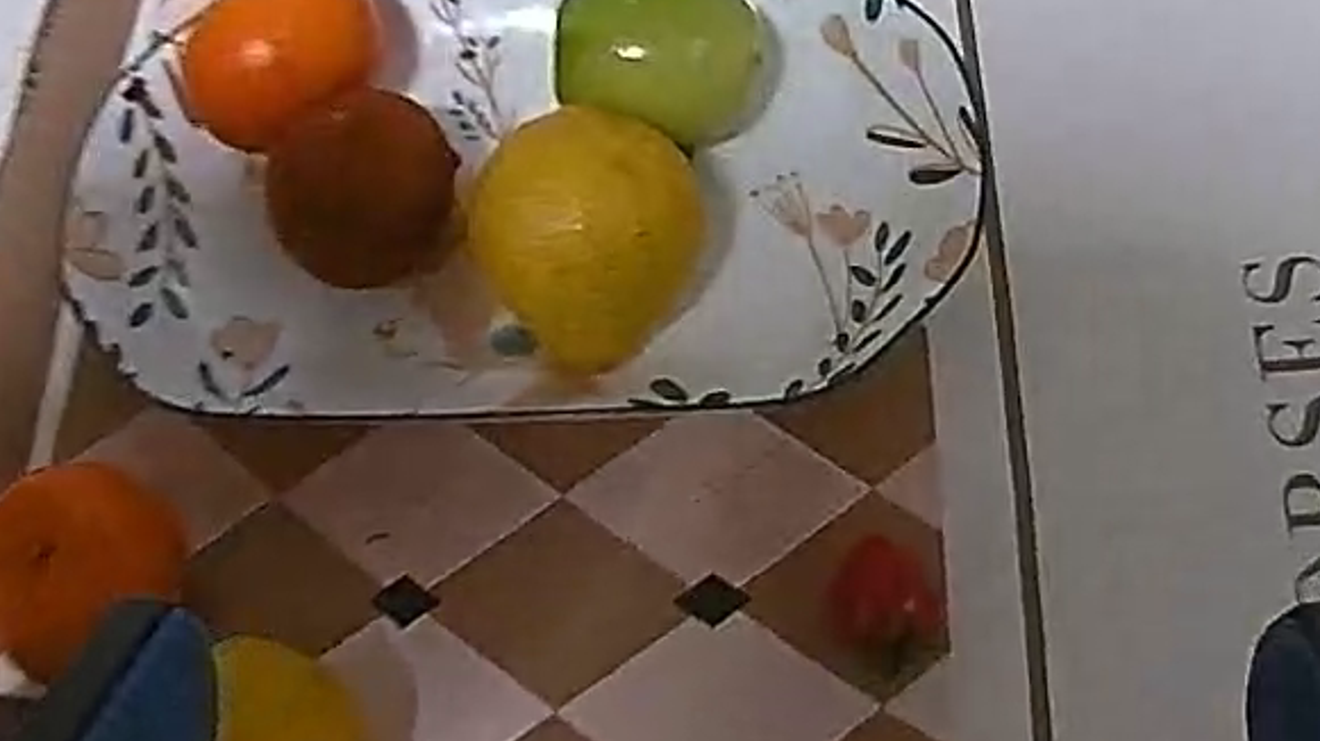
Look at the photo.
To touch the green apple at (653, 44) and then the brown fruit at (364, 176), should the gripper travel to the right or left?
left
If the brown fruit at (364, 176) is tapped gently on its right side as the camera sees it, so it shifts a bit, are the lemon at (591, 217) and the brown fruit at (364, 176) further apart or closer together afterwards?
further apart
